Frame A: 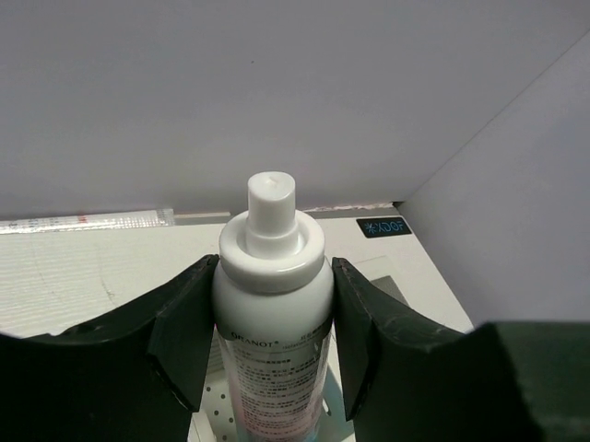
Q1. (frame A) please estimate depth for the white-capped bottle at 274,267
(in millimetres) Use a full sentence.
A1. From where the picture was taken, the white-capped bottle at 274,267 is about 106 millimeters away.

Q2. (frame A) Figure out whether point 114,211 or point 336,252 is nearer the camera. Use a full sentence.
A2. Comparing point 336,252 and point 114,211, the smaller distance from the camera belongs to point 114,211.

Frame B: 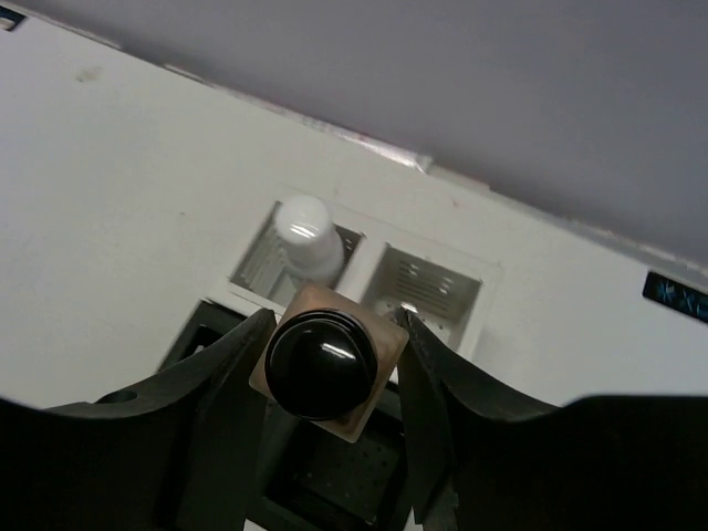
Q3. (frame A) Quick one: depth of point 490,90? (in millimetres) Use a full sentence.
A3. From where the picture was taken, point 490,90 is about 451 millimeters away.

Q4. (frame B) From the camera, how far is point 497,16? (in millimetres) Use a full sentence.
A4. In camera coordinates, point 497,16 has a depth of 323 millimeters.

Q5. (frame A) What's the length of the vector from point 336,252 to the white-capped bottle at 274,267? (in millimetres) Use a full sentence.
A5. The white-capped bottle at 274,267 lies at a distance from point 336,252 of about 360 millimeters.

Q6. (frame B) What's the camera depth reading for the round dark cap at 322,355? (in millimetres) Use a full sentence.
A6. The photo places the round dark cap at 322,355 at a depth of 110 millimeters.

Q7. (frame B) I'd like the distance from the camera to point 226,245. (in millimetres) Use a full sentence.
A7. The z-distance from the camera to point 226,245 is 469 millimeters.

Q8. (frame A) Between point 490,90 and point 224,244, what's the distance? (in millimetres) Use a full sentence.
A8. The straight-line distance between point 490,90 and point 224,244 is 470 millimeters.

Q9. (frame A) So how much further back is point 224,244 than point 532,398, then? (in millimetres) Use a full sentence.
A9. Subtracting the depth of point 532,398 from that of point 224,244 gives 81 millimeters.

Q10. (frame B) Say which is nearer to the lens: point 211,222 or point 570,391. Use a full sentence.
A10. Looking at point 211,222 and point 570,391, the camera sits closer to point 570,391.

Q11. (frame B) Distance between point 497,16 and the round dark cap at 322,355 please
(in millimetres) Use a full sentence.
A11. Measured in 3D, the distance from point 497,16 to the round dark cap at 322,355 is 323 millimeters.

